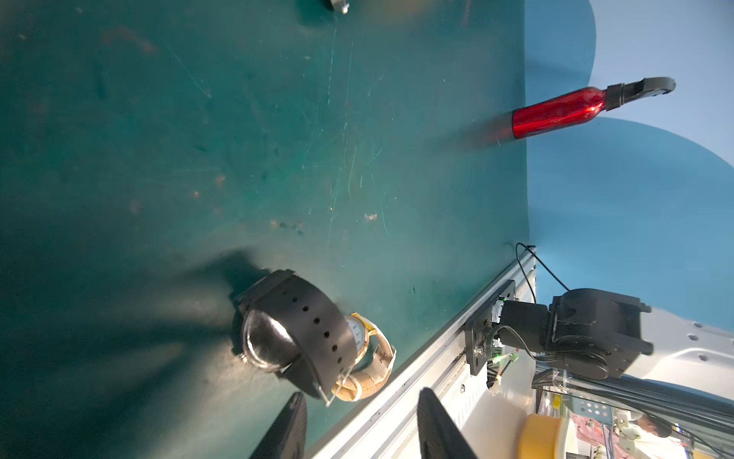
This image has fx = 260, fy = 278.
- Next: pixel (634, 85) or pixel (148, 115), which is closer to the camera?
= pixel (148, 115)
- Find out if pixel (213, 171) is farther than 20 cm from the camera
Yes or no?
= No
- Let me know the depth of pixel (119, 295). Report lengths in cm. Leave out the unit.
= 9.2
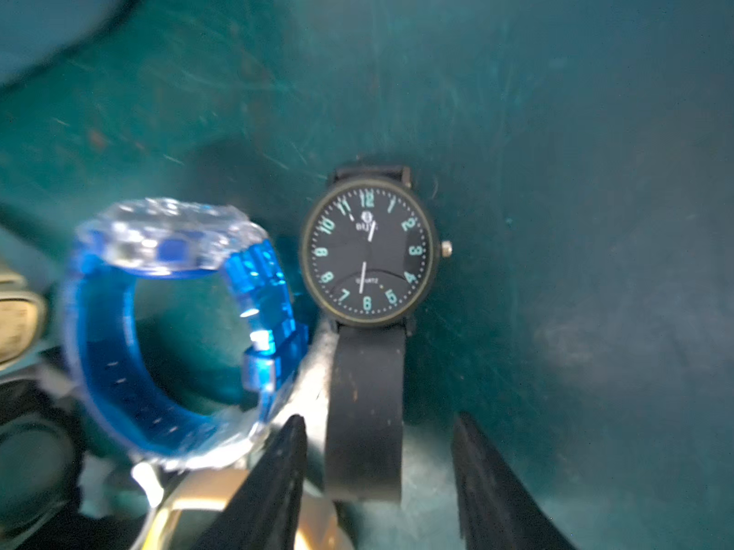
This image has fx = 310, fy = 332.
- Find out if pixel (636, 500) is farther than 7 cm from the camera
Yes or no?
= Yes
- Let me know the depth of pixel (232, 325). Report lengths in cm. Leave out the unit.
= 11.6
